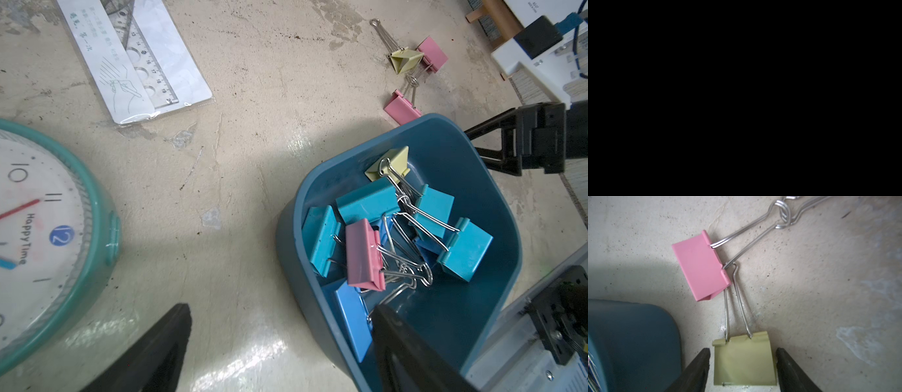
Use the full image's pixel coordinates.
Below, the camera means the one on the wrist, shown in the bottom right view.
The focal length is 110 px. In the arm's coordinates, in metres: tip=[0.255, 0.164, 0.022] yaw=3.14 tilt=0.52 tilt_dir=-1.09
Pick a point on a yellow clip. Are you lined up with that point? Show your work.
Yellow clip: at (744, 364)
Going straight down, the gripper lands at: (743, 356)
Gap right in the picture ≈ 0.002 m
Gap up in the picture ≈ -0.002 m
Picture right, in the arm's axes = (cos(yaw), sin(yaw)) = (cos(3.14), sin(3.14)) = (-1.000, 0.002)
Picture up, in the arm's axes = (-sin(yaw), cos(yaw)) = (-0.002, -1.000)
Move = gap right × picture right + gap up × picture up = 0.002 × (-1.000, 0.002) + (-0.002) × (-0.002, -1.000) = (-0.002, 0.002) m
Goal = tip + move = (0.255, 0.164) + (-0.002, 0.002) = (0.253, 0.166) m
Length of the move = √((-0.002)² + 0.002²) = 0.003 m
Lined up (within 0.02 m)? 0.003 < 0.02, so yes
